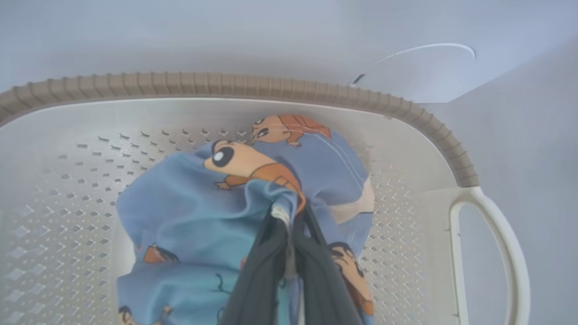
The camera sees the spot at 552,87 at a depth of 13.7 in.
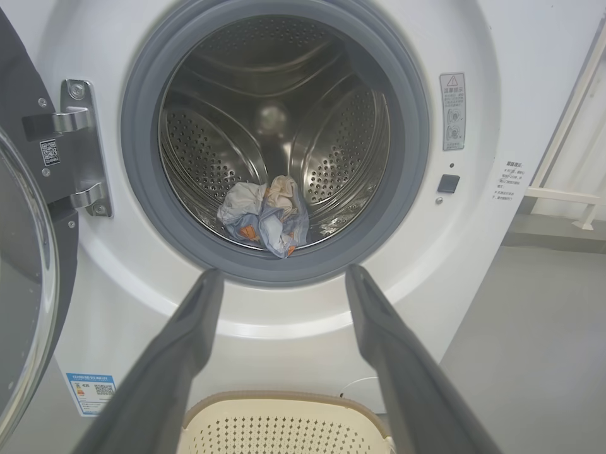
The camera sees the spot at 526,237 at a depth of 52.8 in.
